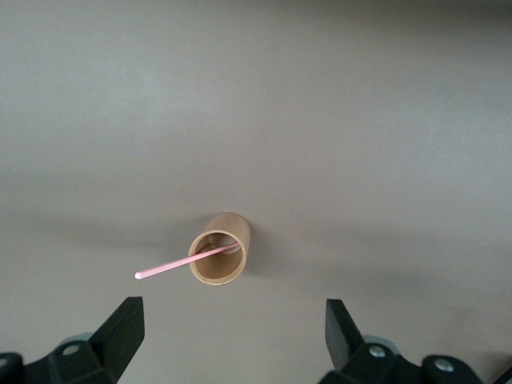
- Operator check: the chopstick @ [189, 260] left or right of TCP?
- left
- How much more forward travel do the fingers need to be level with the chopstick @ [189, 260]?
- 9.8 in
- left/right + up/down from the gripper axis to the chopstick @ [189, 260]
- left 3.1 in / down 2.4 in
